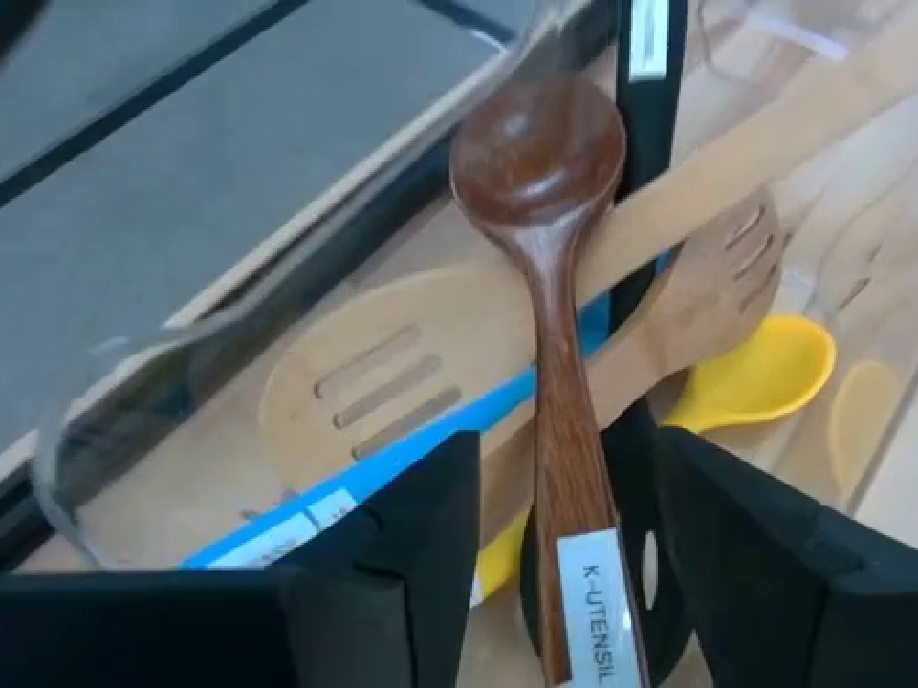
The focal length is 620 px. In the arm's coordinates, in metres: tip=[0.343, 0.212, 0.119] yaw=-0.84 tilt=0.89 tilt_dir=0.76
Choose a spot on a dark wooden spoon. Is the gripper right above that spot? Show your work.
Dark wooden spoon: pixel (547, 287)
Going straight down, the gripper lands at: (571, 514)
Gap right in the picture ≈ -0.003 m
Gap up in the picture ≈ 0.064 m
Picture right, in the arm's axes = (cos(yaw), sin(yaw)) = (cos(-0.84), sin(-0.84)) = (0.667, -0.745)
Picture up, in the arm's axes = (-sin(yaw), cos(yaw)) = (0.745, 0.667)
Move = gap right · picture right + gap up · picture up = -0.003 · (0.667, -0.745) + 0.064 · (0.745, 0.667) = (0.046, 0.045) m
Target = tip + move = (0.343, 0.212) + (0.046, 0.045) = (0.389, 0.257) m
Length of the move = √(0.046² + 0.045²) = 0.064 m
Lined up (within 0.02 m)? 0.064 ≥ 0.02, so no
